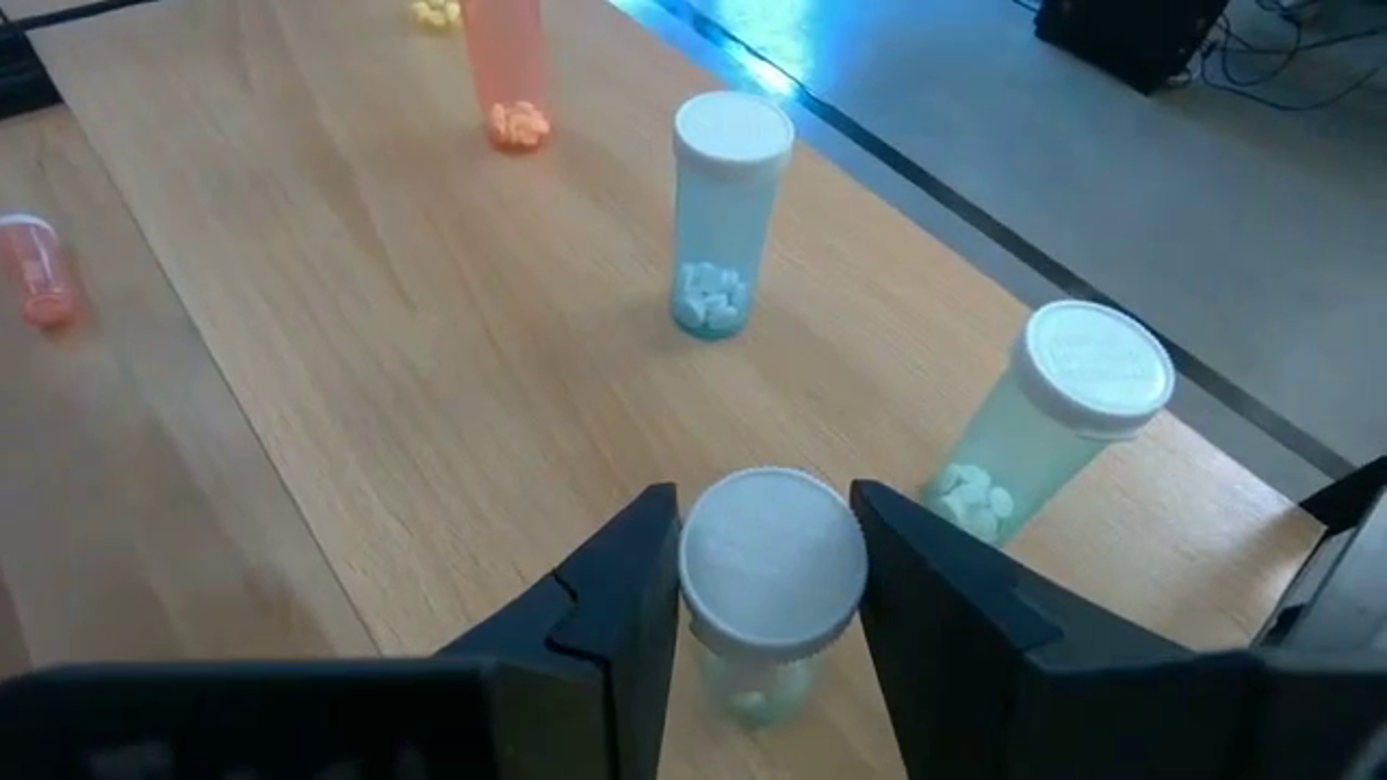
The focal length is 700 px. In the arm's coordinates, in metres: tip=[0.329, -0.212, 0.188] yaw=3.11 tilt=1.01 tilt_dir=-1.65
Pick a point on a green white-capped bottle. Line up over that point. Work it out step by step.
Green white-capped bottle: pixel (759, 570)
Spot straight below the gripper: (776, 509)
Error right in the image ≈ -0.005 m
Error up in the image ≈ -0.014 m
Image right, in the arm's axes = (cos(yaw), sin(yaw)) = (cos(3.11), sin(3.11)) = (-1.000, 0.032)
Image up, in the arm's axes = (-sin(yaw), cos(yaw)) = (-0.032, -1.000)
Move = error right × image right + error up × image up = -0.005 × (-1.000, 0.032) + (-0.014) × (-0.032, -1.000) = (0.005, 0.014) m
New position = tip + move = (0.329, -0.212) + (0.005, 0.014) = (0.334, -0.198) m
Length of the move = √(0.005² + 0.014²) = 0.015 m
Lined up already (within 0.02 m)? 0.015 < 0.02, so yes
